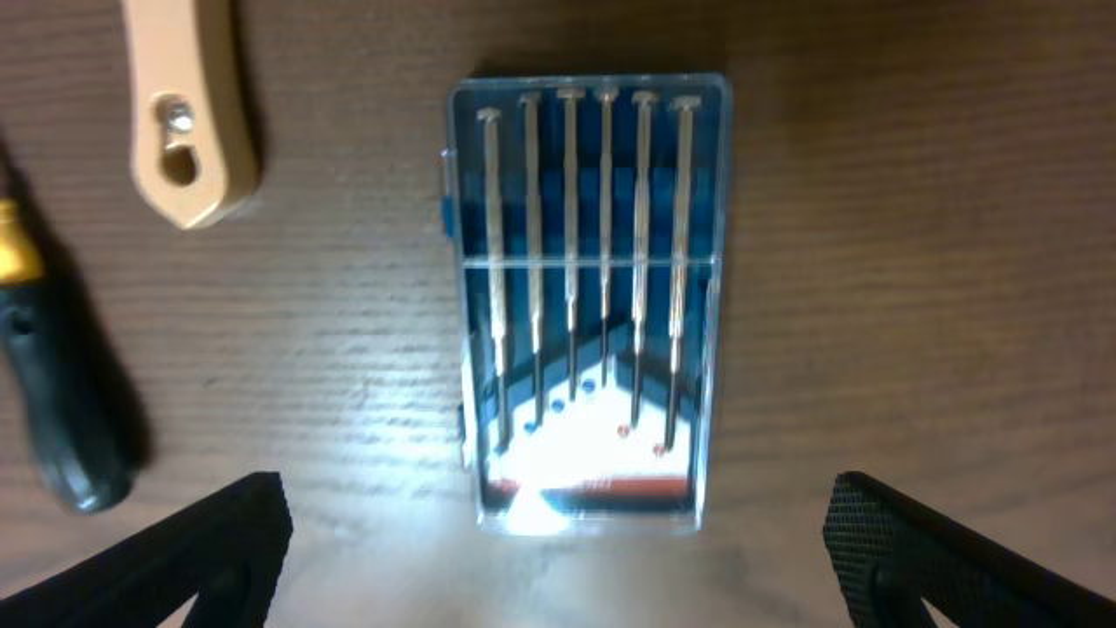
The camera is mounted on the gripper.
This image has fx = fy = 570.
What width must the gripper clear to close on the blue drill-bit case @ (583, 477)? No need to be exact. 7 cm.
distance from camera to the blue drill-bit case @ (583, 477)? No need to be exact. 18 cm.
